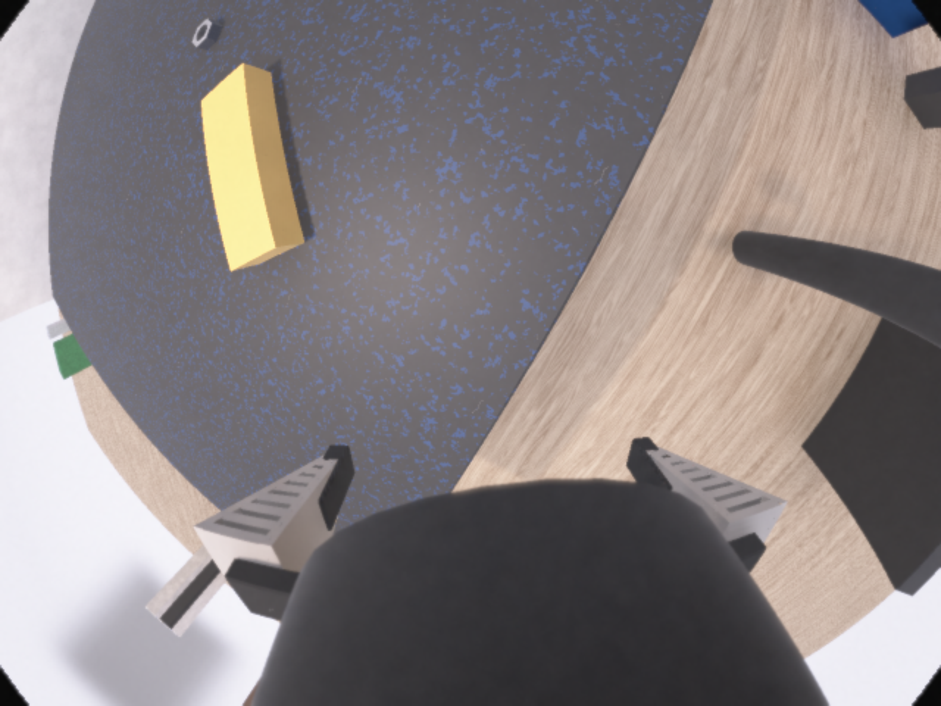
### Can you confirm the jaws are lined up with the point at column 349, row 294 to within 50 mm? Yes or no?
No

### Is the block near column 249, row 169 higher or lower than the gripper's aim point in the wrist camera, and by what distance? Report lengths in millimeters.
115 up

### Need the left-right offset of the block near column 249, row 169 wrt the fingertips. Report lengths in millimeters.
142 left

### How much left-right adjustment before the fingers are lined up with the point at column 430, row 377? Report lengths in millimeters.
30 left

